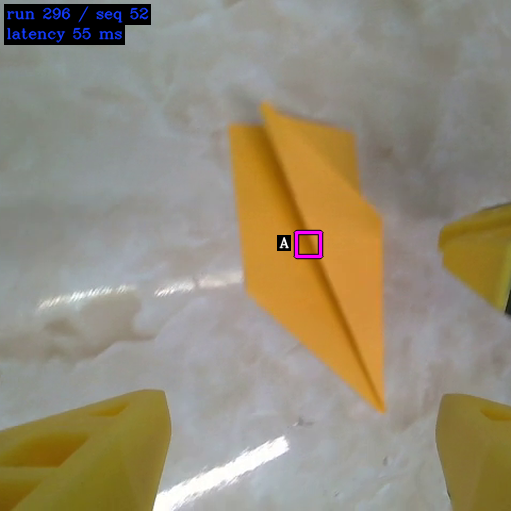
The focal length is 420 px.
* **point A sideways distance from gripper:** 0.3 cm right
